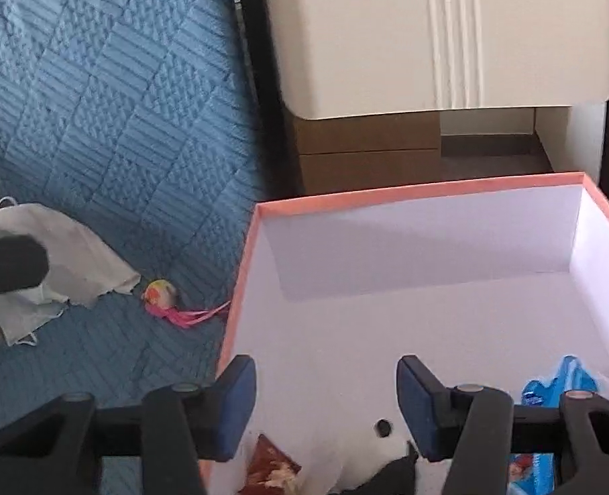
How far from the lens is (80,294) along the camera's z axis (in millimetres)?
565

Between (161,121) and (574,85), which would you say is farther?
(161,121)

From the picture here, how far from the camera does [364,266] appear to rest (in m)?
0.48

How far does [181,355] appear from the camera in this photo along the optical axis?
1.558 feet

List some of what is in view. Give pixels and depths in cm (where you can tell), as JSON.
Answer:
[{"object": "panda toy", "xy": [377, 460], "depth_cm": 29.7}, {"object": "blue packet", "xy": [559, 390]}, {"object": "red snack packet", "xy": [273, 467], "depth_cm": 32.9}]

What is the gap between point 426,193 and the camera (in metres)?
0.43

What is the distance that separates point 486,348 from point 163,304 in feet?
1.09

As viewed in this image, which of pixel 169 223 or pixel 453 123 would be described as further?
pixel 453 123

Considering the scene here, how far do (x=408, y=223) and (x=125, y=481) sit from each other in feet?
1.10

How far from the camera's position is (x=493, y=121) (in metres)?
1.30

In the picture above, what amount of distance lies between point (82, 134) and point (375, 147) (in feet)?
1.93

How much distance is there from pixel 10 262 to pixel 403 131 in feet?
2.74

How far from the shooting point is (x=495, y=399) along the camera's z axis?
0.09 metres

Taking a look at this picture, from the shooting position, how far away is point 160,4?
383mm

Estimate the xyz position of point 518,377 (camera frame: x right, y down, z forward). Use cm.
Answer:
(18.1, 11.1, 38.6)

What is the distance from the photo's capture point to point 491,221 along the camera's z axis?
0.44 metres

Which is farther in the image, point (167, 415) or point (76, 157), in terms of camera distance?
point (76, 157)

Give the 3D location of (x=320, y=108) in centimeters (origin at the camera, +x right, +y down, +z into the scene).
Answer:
(1.4, -12.0, 42.0)
